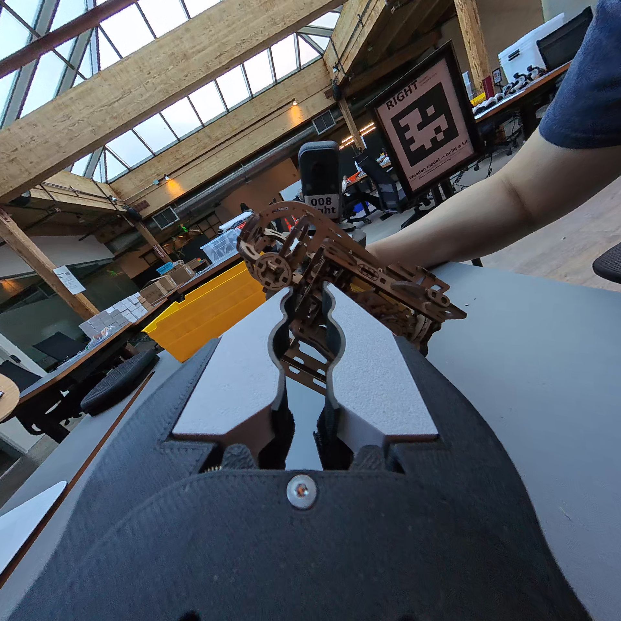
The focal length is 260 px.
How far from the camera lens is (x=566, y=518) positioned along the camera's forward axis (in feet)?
0.354

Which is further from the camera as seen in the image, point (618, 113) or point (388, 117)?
point (388, 117)

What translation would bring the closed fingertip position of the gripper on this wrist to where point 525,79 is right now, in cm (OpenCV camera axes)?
(166.3, -177.8, 186.5)

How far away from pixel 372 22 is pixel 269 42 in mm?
2606

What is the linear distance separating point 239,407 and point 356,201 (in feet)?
15.622

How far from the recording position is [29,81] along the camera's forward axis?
3.993m

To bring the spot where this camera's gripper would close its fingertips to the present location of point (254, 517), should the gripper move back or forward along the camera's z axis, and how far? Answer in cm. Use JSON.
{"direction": "back", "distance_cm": 10.6}

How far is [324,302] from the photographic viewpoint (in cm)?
12.8

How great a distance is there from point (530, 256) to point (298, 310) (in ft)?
6.129

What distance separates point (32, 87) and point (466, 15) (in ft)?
21.514

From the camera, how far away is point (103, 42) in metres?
4.212

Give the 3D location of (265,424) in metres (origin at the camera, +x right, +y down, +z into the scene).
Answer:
(-0.012, 0.031, 0.070)

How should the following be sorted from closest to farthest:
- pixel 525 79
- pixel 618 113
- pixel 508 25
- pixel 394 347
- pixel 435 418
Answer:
pixel 435 418 → pixel 394 347 → pixel 618 113 → pixel 525 79 → pixel 508 25

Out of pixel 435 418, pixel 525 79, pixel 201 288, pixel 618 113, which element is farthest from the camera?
pixel 525 79

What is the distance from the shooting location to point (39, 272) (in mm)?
3770

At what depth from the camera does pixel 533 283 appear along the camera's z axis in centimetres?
23.3

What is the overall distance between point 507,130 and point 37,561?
18.756 feet

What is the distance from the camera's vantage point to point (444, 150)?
0.797m

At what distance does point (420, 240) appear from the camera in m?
0.335

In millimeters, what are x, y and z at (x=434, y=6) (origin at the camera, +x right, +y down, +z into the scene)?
(2367, -5806, 4972)

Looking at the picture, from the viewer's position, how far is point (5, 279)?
453.2 cm

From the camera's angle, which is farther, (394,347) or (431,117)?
(431,117)

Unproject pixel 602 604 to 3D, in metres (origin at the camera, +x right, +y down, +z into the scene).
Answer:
(0.099, 0.099, 0.088)

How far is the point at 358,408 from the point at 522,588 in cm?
3.9

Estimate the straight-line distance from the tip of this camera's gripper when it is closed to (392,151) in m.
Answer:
0.846

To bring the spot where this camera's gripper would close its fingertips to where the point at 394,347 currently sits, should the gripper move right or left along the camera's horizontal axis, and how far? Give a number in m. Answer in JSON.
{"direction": "right", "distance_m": 0.029}

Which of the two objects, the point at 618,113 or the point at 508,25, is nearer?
the point at 618,113
